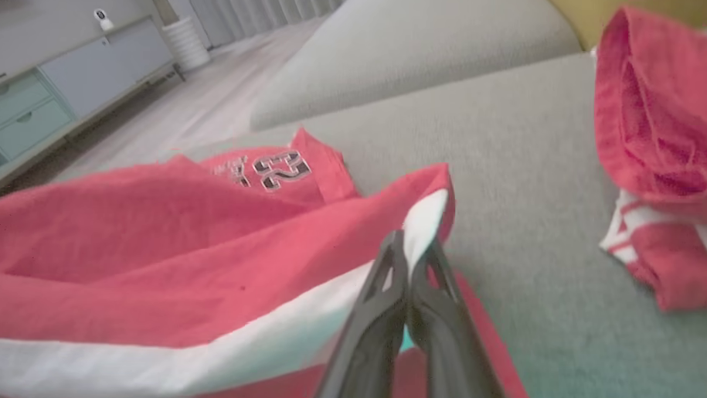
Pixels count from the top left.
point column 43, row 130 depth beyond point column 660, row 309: 2.033 m
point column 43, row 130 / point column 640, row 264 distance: 2.673 m
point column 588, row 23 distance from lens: 0.510 m
